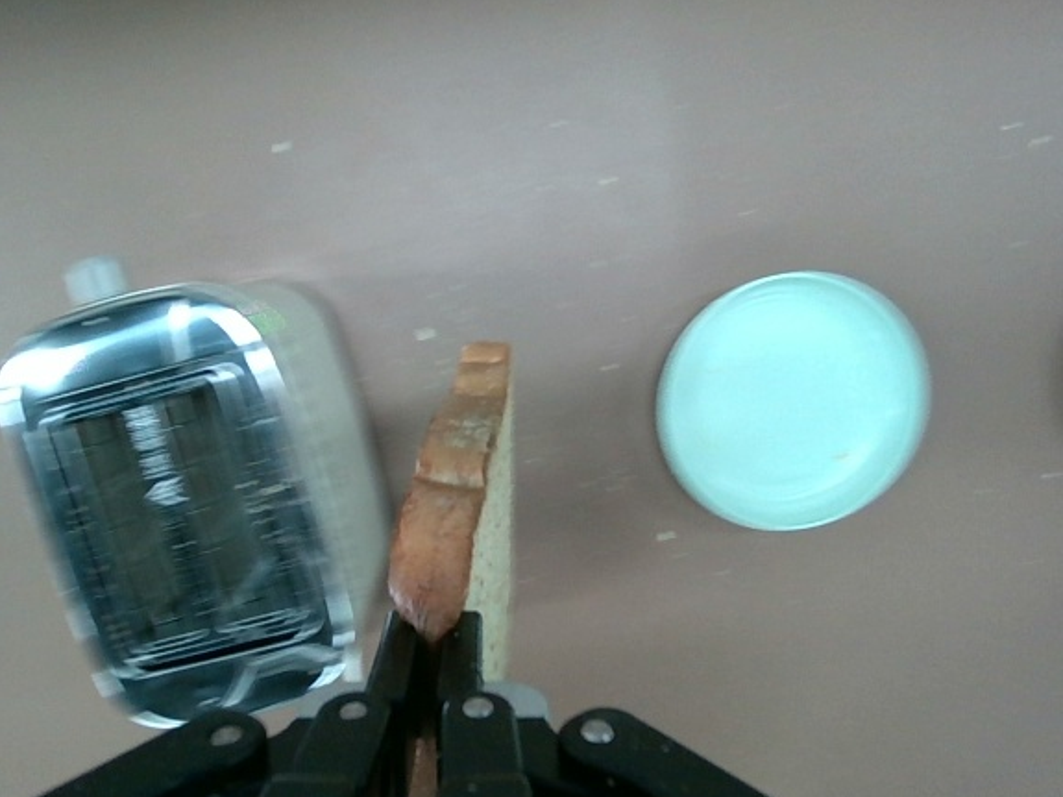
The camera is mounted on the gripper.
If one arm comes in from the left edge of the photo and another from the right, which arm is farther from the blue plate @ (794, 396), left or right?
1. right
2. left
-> 2
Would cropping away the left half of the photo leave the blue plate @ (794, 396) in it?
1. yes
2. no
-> 1
